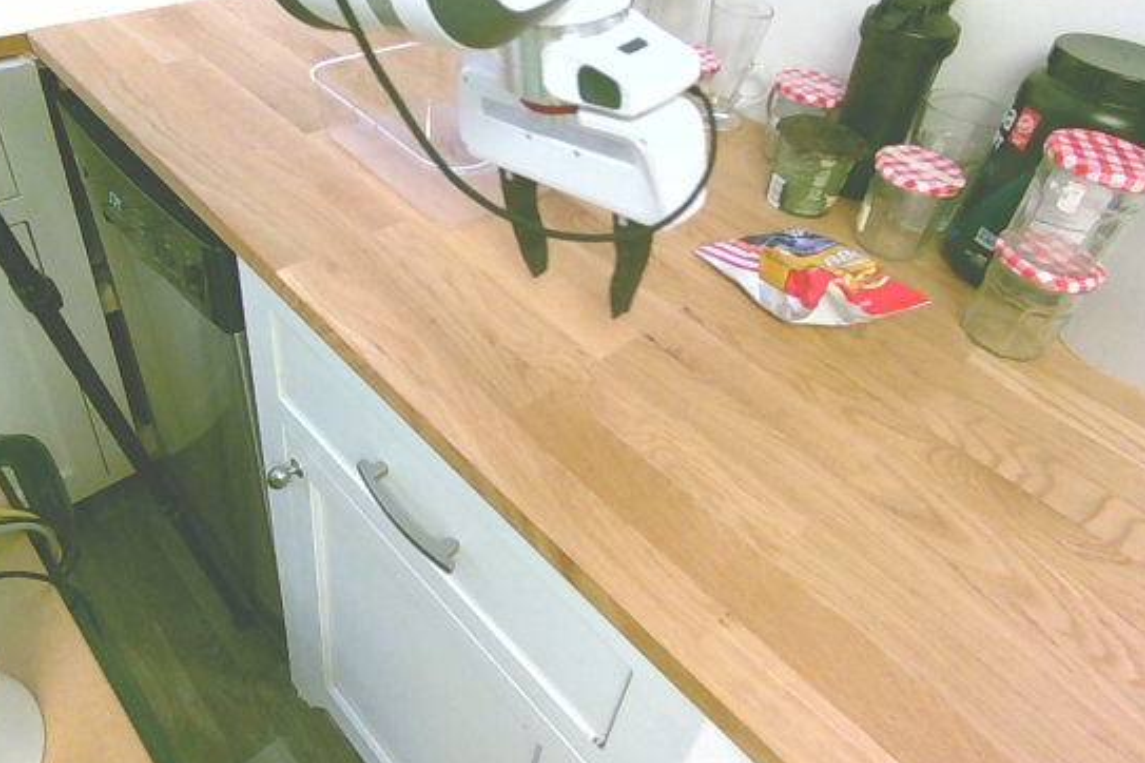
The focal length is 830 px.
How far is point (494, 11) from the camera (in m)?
0.40
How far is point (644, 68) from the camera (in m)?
0.47
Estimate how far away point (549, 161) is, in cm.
56.5
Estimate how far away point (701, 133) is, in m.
0.50
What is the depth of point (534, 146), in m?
0.57
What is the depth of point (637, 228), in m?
0.55
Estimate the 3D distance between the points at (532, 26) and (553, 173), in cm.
15.4
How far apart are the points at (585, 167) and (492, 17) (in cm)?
15.8
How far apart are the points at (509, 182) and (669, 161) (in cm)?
16.5
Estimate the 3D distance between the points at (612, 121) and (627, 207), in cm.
6.3
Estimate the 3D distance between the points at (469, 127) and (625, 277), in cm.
16.1
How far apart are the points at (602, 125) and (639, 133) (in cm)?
3.0
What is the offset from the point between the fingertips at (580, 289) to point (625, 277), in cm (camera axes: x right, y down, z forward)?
2.5, -1.0, -6.3
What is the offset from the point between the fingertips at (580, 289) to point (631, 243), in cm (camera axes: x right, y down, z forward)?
2.7, -3.2, -8.1
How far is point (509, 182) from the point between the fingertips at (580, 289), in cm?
9.9
